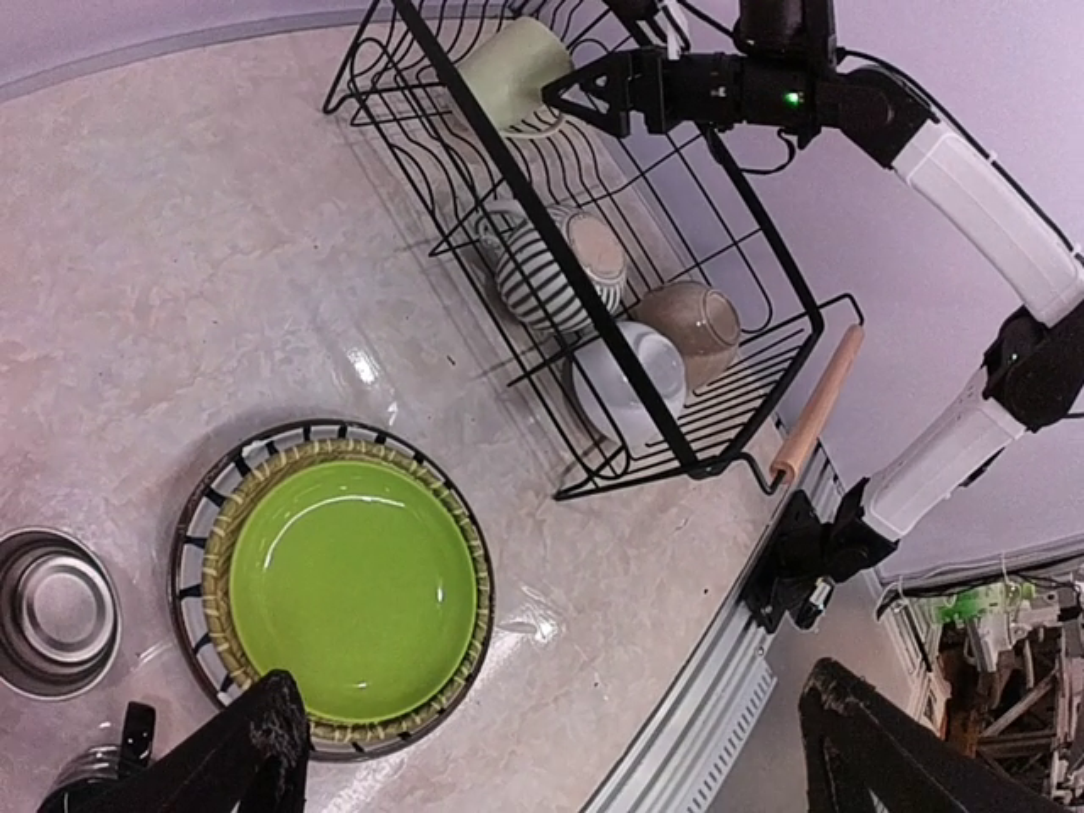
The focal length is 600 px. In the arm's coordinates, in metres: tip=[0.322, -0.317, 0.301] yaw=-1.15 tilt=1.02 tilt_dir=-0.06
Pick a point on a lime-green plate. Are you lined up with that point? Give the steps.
Lime-green plate: at (351, 568)
Spot straight below the gripper: (270, 655)
Offset right in the picture ≈ 0.047 m
Offset up in the picture ≈ 0.054 m
Picture right, in the arm's axes = (cos(yaw), sin(yaw)) = (cos(-1.15), sin(-1.15)) = (0.408, -0.913)
Picture up, in the arm's axes = (-sin(yaw), cos(yaw)) = (0.913, 0.408)
Move = offset right × picture right + offset up × picture up = 0.047 × (0.408, -0.913) + 0.054 × (0.913, 0.408) = (0.068, -0.021) m
New position = tip + move = (0.322, -0.317) + (0.068, -0.021) = (0.390, -0.338) m
Length of the move = √(0.068² + (-0.021)²) = 0.071 m
Lined up (within 0.02 m)? 0.071 ≥ 0.02, so no
